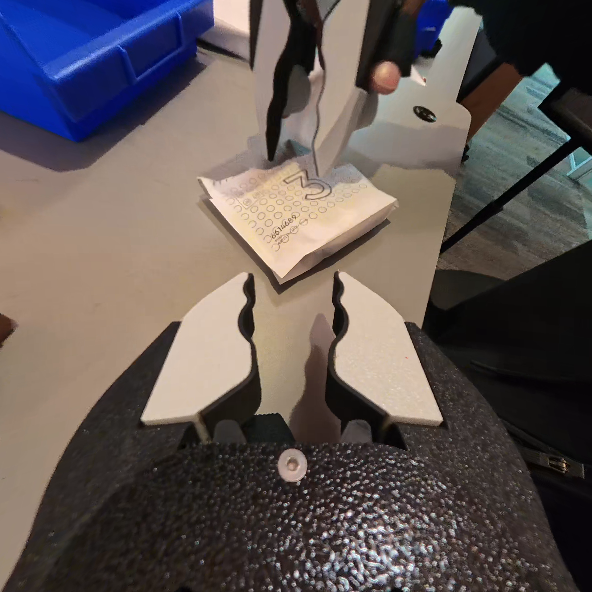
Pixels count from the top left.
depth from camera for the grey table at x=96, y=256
16.1 cm.
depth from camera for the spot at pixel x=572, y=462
13.9 cm.
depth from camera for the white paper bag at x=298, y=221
17.8 cm.
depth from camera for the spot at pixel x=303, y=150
24.7 cm.
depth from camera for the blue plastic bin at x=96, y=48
16.7 cm.
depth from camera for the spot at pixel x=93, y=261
15.9 cm.
